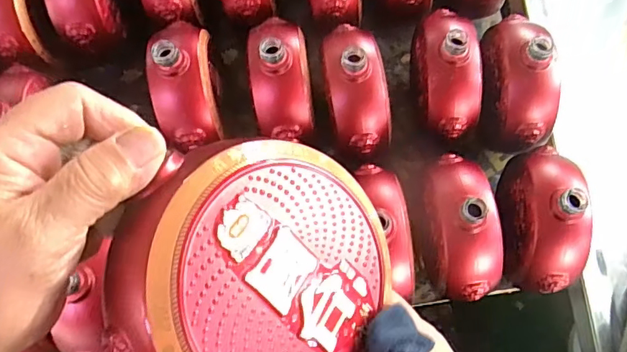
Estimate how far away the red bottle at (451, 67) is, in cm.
50.9
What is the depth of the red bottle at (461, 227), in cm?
45.7
